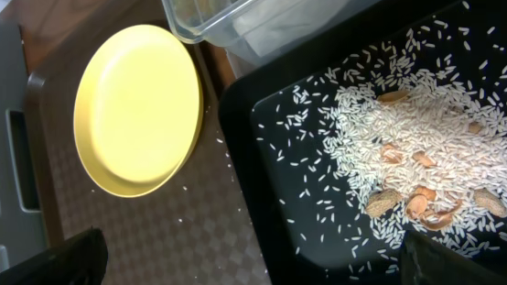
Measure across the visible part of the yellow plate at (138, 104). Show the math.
True span ≈ 18.1 cm
Edge pixels: (137, 26), (137, 195)
Apparent span = 195 − 26 = 169 px
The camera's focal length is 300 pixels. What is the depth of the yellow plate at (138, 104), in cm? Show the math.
Distance from the camera = focal length × true span / apparent span = 300 × 18.1 / 169 = 32.1 cm
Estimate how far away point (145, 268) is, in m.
0.32
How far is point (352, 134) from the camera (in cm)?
23.1
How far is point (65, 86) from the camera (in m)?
0.40
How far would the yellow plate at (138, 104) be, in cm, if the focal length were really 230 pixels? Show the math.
Distance from the camera = focal length × true span / apparent span = 230 × 18.1 / 169 = 24.6 cm
